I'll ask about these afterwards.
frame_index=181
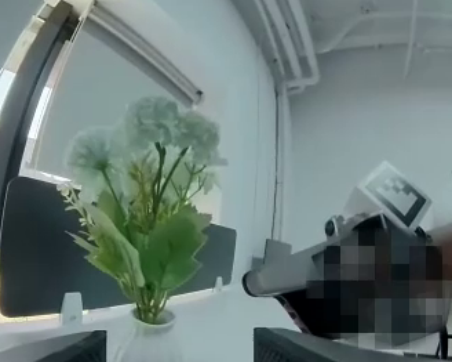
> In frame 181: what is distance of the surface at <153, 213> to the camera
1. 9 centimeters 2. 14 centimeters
2
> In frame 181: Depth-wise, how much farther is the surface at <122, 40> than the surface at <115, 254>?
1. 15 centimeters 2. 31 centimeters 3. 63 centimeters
3
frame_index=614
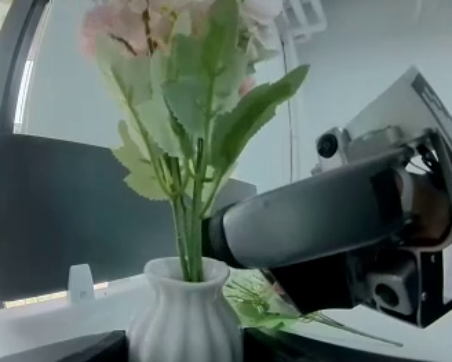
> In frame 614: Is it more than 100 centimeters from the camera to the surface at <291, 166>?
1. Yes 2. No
1
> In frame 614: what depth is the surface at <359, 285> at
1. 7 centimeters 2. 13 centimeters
2
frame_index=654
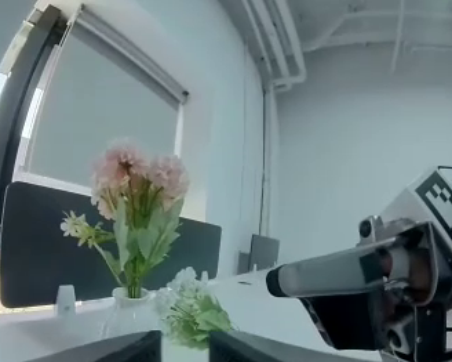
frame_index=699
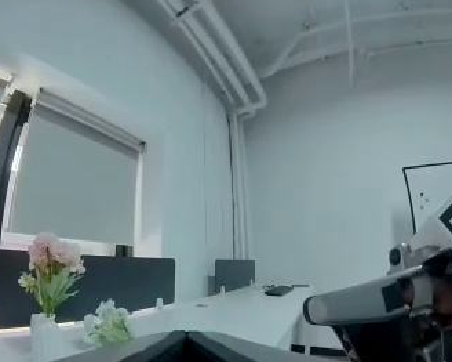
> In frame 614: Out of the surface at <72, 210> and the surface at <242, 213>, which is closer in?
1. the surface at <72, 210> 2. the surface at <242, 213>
2
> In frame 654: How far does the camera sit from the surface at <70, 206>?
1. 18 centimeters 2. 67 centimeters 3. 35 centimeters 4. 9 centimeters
3
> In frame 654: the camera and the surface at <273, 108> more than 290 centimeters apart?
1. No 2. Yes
1
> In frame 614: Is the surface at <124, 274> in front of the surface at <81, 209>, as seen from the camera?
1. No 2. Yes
1
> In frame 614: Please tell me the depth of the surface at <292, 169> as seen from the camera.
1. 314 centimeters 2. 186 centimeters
2
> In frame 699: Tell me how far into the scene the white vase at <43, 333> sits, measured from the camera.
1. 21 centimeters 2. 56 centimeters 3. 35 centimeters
1
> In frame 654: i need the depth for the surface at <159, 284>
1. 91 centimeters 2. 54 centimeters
2
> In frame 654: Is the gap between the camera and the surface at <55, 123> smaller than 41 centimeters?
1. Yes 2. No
2
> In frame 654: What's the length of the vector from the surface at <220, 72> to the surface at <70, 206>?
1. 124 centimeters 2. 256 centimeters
1
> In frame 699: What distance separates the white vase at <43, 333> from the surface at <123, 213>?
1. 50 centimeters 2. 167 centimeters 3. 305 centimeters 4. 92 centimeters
4
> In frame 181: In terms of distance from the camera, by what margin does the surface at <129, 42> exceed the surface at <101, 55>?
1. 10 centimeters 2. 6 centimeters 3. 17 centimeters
1
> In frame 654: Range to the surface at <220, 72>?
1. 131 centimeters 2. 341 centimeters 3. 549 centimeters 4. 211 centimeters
1
